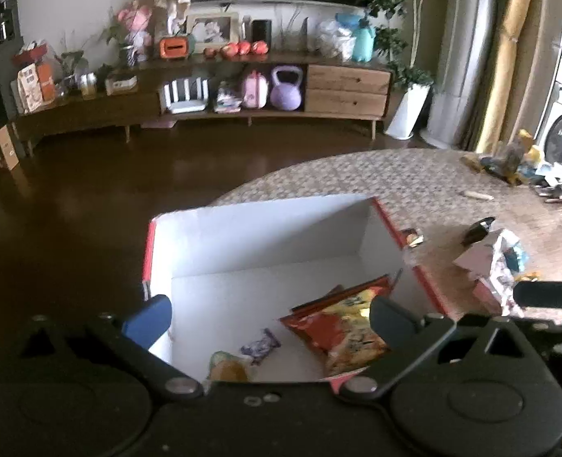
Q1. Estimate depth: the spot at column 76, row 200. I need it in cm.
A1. I'd say 133.3 cm.

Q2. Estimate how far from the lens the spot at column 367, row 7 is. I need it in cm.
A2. Roughly 138.8 cm from the viewpoint.

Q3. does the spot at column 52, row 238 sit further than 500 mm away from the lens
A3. Yep.

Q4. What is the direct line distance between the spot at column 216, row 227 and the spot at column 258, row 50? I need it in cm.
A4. Somewhere around 158.8 cm.

